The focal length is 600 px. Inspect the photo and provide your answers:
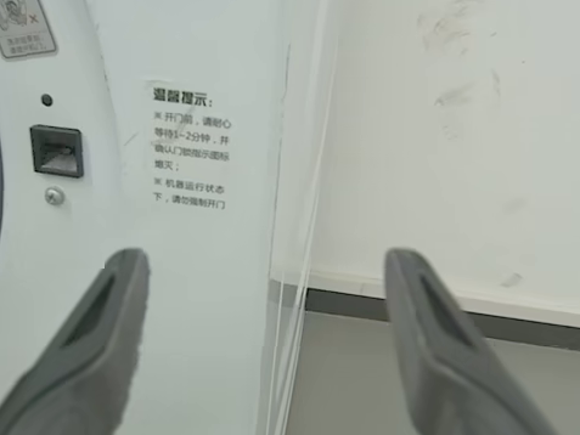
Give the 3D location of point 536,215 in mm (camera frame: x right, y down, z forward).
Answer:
(345, -3, 859)

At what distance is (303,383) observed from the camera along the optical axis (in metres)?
0.83

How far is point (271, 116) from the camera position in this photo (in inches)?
8.64

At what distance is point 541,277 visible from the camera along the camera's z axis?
0.90 m

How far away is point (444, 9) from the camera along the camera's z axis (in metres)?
0.77

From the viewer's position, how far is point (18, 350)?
31.6 centimetres

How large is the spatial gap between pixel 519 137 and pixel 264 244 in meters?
0.67

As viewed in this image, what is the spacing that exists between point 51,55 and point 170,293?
0.11m

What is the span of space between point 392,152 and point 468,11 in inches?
8.08

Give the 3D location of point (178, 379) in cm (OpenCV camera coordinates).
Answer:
(-5.4, 7.8, 28.3)

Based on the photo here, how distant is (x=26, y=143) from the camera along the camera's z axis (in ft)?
0.85

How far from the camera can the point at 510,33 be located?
76.7 centimetres

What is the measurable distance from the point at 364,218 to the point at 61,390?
838 mm

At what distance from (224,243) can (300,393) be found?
614mm

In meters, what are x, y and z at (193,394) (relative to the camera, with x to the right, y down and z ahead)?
(-0.047, 0.086, 0.286)

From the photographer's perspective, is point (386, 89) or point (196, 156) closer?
point (196, 156)

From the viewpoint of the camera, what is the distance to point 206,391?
28.4cm

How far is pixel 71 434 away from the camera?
0.07 metres

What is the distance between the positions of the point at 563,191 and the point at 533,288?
157 millimetres

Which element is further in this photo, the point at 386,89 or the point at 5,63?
the point at 386,89
